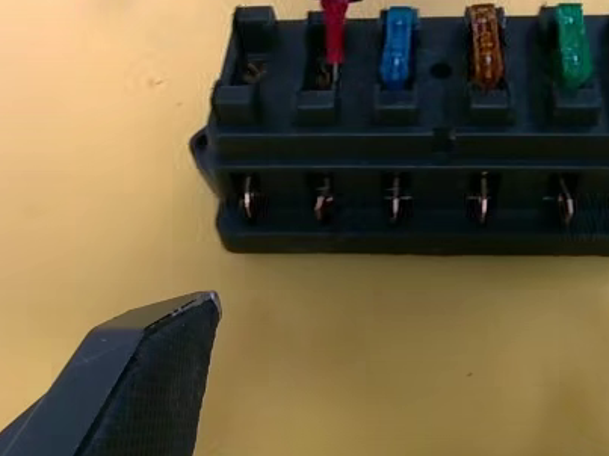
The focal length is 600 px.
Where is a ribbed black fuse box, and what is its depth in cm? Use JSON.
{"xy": [562, 159], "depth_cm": 11.1}
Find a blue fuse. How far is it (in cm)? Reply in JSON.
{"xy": [401, 17], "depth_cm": 11.7}
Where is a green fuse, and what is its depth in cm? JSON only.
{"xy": [571, 32], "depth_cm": 11.2}
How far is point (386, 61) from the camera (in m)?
0.11
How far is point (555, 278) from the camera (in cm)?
12.2
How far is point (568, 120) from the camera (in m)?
0.11
